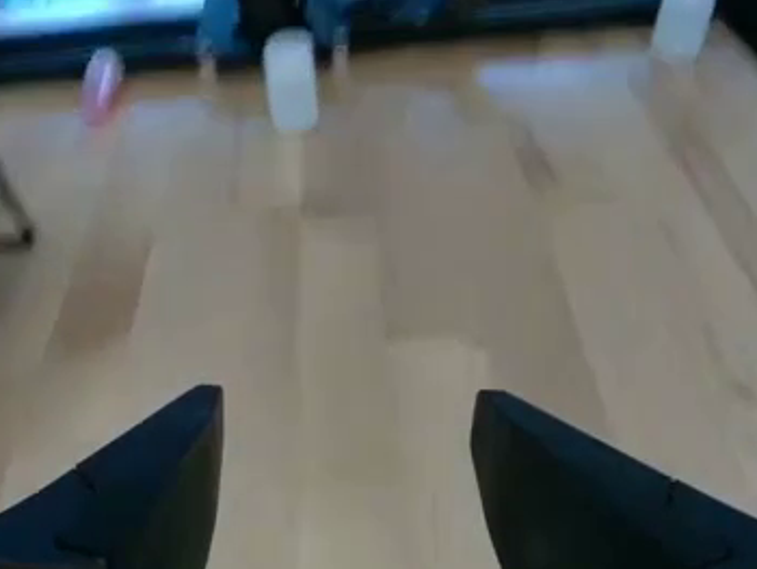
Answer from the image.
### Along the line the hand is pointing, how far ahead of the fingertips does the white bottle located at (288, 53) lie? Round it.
39 centimeters

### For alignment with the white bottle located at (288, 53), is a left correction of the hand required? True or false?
True

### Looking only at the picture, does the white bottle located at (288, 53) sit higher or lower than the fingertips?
Higher

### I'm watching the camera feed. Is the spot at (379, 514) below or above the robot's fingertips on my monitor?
Below

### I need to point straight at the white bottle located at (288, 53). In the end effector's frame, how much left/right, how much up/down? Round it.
1 centimeter left, 5 centimeters up

